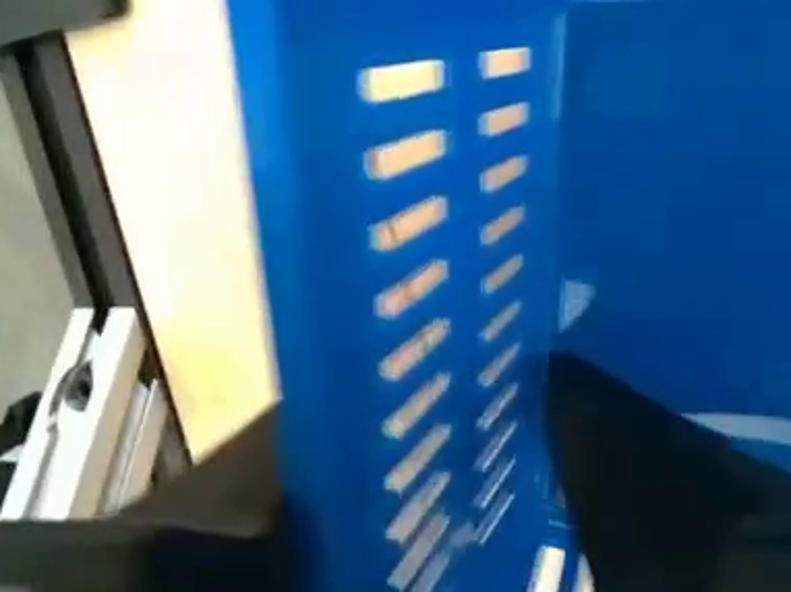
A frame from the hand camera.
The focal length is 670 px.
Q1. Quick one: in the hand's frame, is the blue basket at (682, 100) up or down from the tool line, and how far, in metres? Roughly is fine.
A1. up 0.04 meters

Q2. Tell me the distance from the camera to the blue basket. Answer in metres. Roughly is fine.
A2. 0.10 meters

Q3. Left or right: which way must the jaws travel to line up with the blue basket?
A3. right

